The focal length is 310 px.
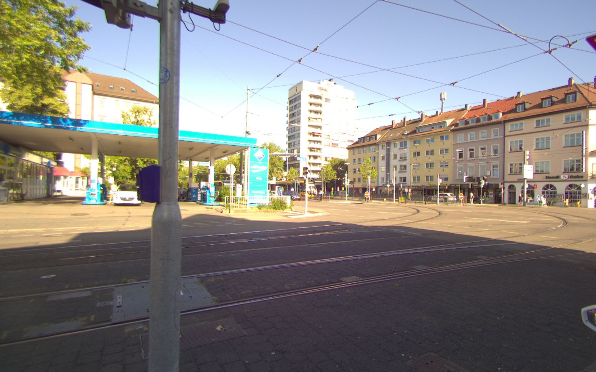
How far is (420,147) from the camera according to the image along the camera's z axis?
2747 inches

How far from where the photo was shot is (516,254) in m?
6.73

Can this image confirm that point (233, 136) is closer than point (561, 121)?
Yes

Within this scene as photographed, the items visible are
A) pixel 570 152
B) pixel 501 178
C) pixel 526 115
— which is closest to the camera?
pixel 570 152

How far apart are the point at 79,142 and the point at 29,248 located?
23.3m

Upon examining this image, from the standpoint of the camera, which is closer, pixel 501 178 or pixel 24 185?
pixel 24 185

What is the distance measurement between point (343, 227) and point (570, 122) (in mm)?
54365

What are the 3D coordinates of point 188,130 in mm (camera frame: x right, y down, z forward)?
(-7906, -3902, 21695)

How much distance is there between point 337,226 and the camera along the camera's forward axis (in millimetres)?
11321

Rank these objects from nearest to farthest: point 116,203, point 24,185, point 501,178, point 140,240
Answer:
1. point 140,240
2. point 116,203
3. point 24,185
4. point 501,178

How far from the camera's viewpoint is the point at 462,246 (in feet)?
24.7

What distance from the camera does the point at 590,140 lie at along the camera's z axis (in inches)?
1759

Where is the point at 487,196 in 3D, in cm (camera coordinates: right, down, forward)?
(3495, 142, 5703)

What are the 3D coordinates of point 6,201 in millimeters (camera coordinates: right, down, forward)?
(-18171, 778, 18936)

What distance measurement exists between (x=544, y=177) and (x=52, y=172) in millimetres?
70918

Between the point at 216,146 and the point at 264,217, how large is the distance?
12549 millimetres

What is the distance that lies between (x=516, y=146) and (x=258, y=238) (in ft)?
212

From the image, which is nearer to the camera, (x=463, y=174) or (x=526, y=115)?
(x=526, y=115)

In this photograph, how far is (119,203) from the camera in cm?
2101

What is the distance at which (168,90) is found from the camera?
5.37ft

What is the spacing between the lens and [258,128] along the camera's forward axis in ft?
100

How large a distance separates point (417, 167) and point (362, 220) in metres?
62.5

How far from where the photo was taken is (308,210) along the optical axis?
20.6 m
